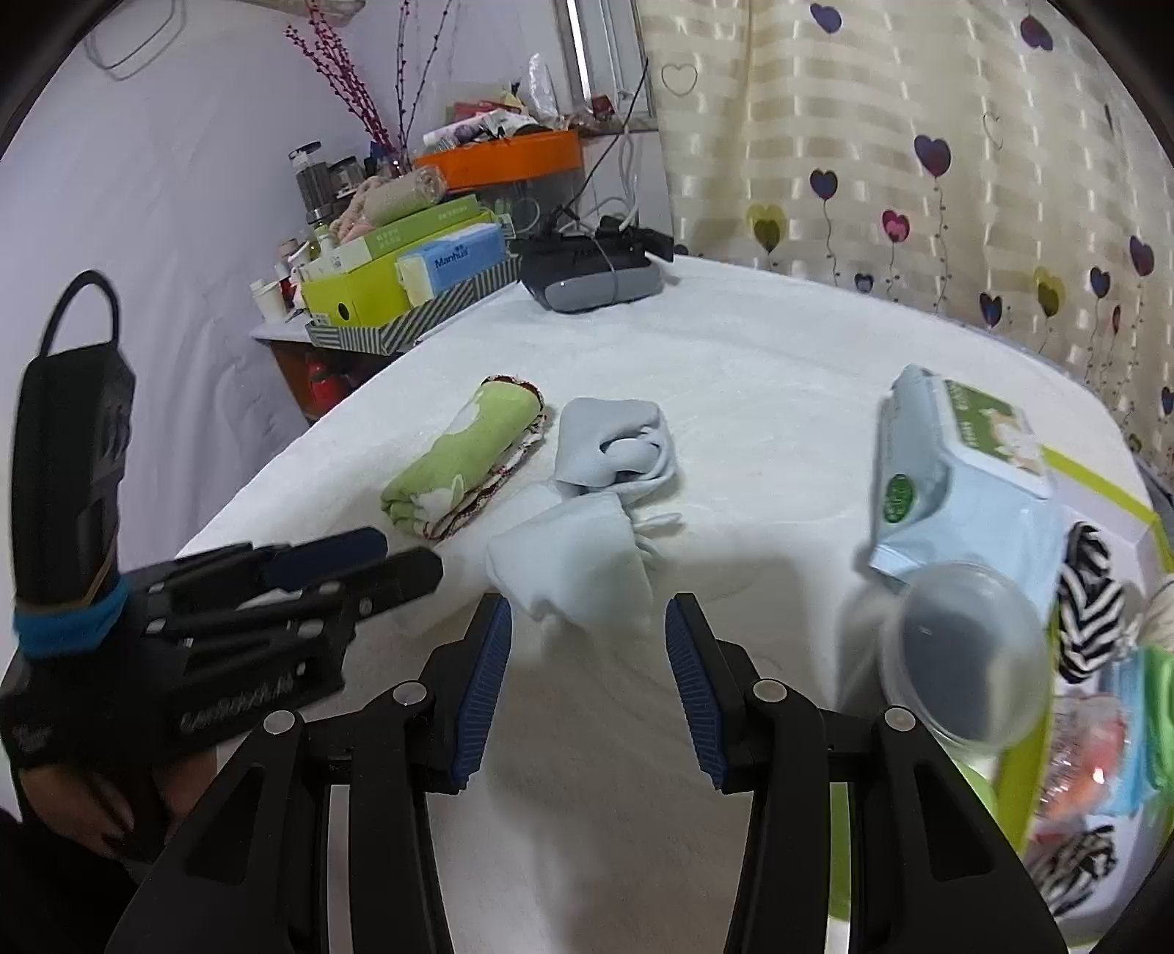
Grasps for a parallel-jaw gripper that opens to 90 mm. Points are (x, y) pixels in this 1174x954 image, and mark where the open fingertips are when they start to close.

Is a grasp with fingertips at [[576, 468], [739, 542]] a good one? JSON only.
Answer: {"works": false, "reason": "finger_hits_object"}

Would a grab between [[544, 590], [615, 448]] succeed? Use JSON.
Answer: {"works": false, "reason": "too_narrow"}

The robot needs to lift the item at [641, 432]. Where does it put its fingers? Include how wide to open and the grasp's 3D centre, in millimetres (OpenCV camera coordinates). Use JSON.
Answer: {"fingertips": [[487, 498], [674, 517]], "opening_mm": 90, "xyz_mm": [-4, 7, 205]}

